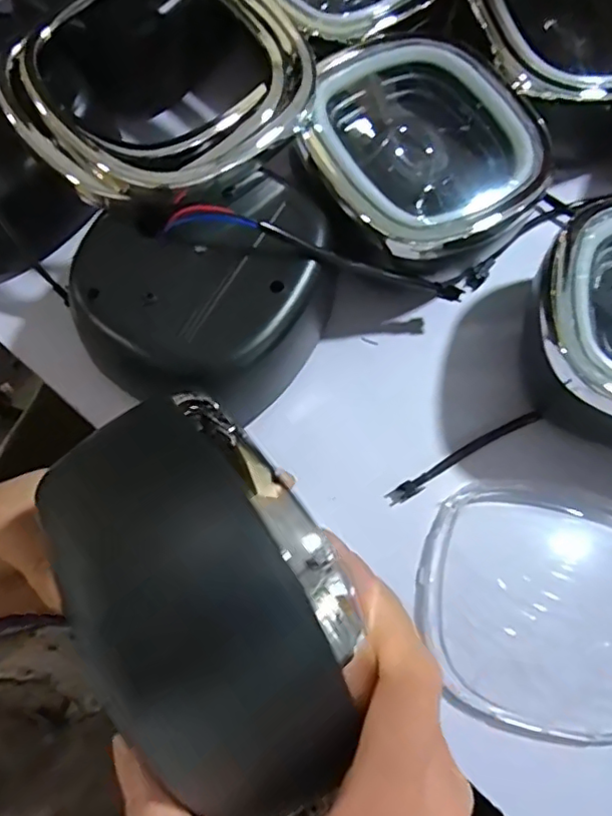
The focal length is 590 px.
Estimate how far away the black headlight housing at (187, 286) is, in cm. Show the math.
Edges: (68, 293), (333, 293)
Real size ≈ 15.5 cm
Size in the image = 333 - 68 = 265 px
Distance = focal length * real size / size in the image = 590 * 15.5 / 265 = 34.5 cm
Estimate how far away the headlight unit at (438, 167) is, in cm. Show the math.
Edges: (298, 149), (550, 149)
Real size ≈ 16.1 cm
Size in the image = 550 - 298 = 252 px
Distance = focal length * real size / size in the image = 590 * 16.1 / 252 = 37.7 cm
